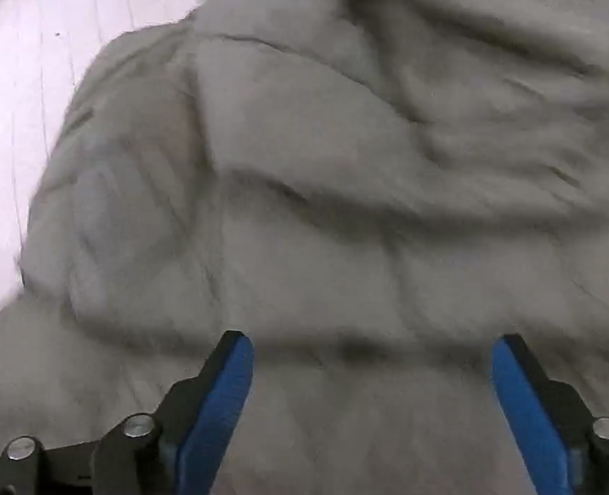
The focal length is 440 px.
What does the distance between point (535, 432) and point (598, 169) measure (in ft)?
0.357

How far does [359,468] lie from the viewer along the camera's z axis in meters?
0.155

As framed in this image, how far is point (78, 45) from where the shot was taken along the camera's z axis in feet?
1.148

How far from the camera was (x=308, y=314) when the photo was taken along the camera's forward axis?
16.6cm

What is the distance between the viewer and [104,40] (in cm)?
34.7

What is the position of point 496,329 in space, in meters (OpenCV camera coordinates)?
(0.073, 0.032, 0.153)

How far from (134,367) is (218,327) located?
0.047m

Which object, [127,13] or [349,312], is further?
[127,13]

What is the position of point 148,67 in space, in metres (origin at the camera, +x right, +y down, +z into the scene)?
(-0.096, -0.104, 0.230)

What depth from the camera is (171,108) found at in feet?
0.634

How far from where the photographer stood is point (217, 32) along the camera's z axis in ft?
0.528

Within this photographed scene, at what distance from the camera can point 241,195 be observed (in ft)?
0.569

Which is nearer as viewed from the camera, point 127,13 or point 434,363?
point 434,363

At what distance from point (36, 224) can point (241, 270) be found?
136mm

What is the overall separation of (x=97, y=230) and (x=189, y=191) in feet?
0.148

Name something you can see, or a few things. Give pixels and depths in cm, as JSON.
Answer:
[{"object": "grey-olive padded jacket", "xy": [422, 133], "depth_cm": 14.4}]

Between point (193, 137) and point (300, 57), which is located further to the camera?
point (193, 137)

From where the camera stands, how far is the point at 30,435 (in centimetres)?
15.9
